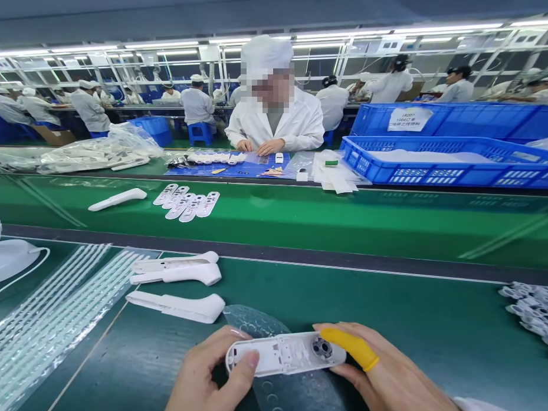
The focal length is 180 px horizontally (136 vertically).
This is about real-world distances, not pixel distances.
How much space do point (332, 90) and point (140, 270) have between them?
10.466ft

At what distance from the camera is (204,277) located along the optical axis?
28.5 cm

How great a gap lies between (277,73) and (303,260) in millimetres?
868

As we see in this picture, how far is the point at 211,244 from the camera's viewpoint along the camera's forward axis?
14.44 inches

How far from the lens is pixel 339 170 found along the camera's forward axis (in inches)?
27.64

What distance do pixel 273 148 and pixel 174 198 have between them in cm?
55.4

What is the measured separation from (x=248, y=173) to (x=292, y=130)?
0.44 m

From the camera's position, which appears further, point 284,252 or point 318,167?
point 318,167

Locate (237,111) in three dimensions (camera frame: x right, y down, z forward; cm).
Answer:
(-18.9, -64.4, 90.3)

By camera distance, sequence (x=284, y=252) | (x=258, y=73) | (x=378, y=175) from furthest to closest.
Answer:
1. (x=258, y=73)
2. (x=378, y=175)
3. (x=284, y=252)

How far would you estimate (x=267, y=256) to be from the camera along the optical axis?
0.35 m

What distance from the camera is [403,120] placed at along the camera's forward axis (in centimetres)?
146.5

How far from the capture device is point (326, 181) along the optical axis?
2.006ft

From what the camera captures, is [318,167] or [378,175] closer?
[378,175]

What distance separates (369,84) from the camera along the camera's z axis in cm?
246.5

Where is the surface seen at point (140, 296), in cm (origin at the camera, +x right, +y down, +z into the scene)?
(-20.0, 18.0, 25.5)

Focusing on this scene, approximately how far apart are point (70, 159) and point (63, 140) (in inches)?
160.07

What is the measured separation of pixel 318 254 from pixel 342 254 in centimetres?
4.7

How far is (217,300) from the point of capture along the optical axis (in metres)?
0.26

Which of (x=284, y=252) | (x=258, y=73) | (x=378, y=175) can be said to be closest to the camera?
(x=284, y=252)

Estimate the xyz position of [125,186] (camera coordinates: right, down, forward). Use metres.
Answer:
(-0.697, -0.116, 0.767)

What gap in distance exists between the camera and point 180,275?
0.28 meters
